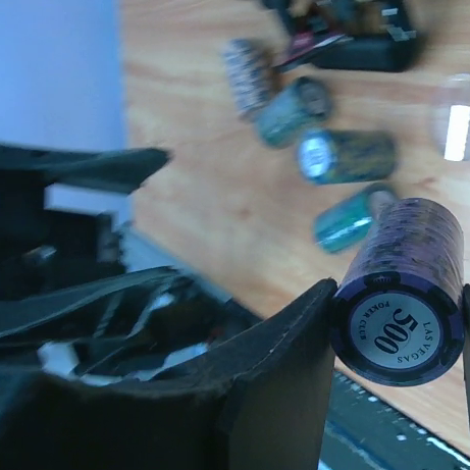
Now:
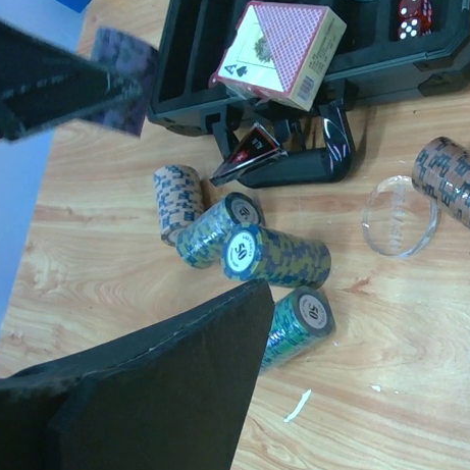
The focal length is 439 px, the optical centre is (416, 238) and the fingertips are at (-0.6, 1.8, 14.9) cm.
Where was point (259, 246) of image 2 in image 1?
[333, 155]
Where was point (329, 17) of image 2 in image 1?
out of view
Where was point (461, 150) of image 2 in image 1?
out of view
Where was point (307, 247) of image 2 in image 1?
[375, 145]
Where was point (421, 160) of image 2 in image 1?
out of view
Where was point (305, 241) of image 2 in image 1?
[373, 137]
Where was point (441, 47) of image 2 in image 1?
out of view
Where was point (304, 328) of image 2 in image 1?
[376, 223]
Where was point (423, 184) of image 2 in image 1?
out of view
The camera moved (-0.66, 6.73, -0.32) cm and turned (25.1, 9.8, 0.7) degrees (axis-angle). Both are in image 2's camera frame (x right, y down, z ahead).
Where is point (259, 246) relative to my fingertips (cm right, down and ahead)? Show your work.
Same point in image 1: (333, 155)
Lens distortion: small
Without the rotation = (333, 155) rotated by (-25.1, -9.8, -0.7) degrees = (249, 353)
Disparity in y = 353 - 246 = 107 px
Pixels from centre = 353 - 238 = 115 px
Depth = (focal length * move down - pixels from centre * move ahead) / disparity = (439 * 6.73 - 115 * (-0.32)) / 107 = (2954.47 - (-36.8)) / 107 = 2991.27 / 107 = 28.0 cm
Right of the camera = (x - centre x) * depth / focal length = (259 - 416) * 28.0 / 439 = -10.0 cm
Down from the camera = (y - centre y) * depth / focal length = (246 - 238) * 28.0 / 439 = 0.5 cm
From the fingertips = (right, down, depth) - fingertips = (-10.0, 0.5, 28.0) - (-0.6, 1.8, 14.9) = (-9.4, -1.3, 13.1) cm
Between the fingers? no
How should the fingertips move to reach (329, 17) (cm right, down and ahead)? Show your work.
Same point in image 1: out of view, so can't triangulate
Depth by eye ≈ 28.5 cm
Right of the camera = (x - centre x) * depth / focal length = (329 - 416) * 28.5 / 439 = -5.6 cm
Down from the camera = (y - centre y) * depth / focal length = (17 - 238) * 28.5 / 439 = -14.3 cm
From the fingertips = (right, down, depth) - fingertips = (-5.6, -14.3, 28.5) - (-0.6, 1.8, 14.9) = (-5.0, -16.1, 13.6) cm
Between the fingers? no
